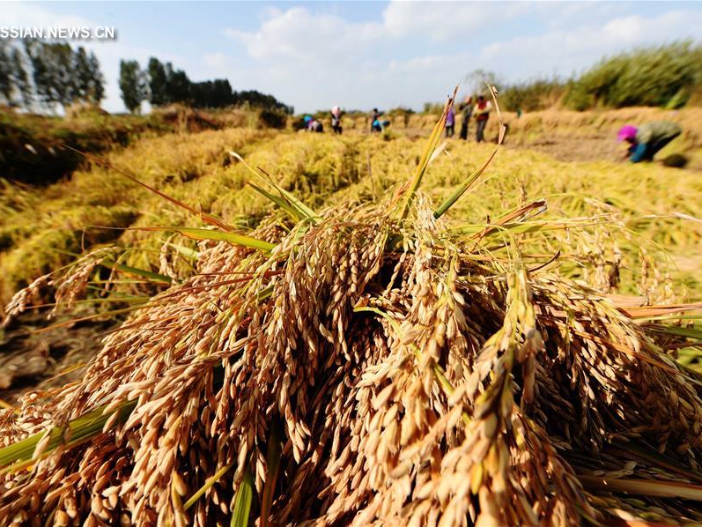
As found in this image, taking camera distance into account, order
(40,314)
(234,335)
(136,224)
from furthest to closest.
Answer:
(136,224)
(40,314)
(234,335)

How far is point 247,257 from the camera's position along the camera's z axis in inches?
50.3

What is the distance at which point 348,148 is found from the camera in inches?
180

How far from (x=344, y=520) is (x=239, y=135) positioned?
726 centimetres

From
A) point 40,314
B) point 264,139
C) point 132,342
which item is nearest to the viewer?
point 132,342

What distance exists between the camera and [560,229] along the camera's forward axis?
1.02 metres

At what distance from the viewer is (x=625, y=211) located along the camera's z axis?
8.72 ft

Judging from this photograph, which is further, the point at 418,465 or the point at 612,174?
the point at 612,174

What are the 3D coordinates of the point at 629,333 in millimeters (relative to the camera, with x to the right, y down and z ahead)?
(713, 180, 813)

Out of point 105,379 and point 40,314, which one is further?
point 40,314

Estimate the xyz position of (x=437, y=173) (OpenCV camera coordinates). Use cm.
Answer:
(96, -101, 348)

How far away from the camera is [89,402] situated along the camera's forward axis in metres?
0.79

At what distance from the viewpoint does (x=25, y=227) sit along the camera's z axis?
3100mm

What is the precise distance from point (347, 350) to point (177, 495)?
522mm

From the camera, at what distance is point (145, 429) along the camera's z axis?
70 cm

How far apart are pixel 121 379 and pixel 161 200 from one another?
11.5 ft

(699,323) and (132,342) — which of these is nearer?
(132,342)

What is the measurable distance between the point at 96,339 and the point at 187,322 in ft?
5.48

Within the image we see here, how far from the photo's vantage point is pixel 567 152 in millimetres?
7437

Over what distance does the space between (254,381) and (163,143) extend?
767 centimetres

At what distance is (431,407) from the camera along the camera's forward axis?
624 millimetres

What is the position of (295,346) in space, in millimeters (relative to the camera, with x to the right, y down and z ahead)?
(-150, 222, 825)

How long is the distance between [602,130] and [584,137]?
142 centimetres
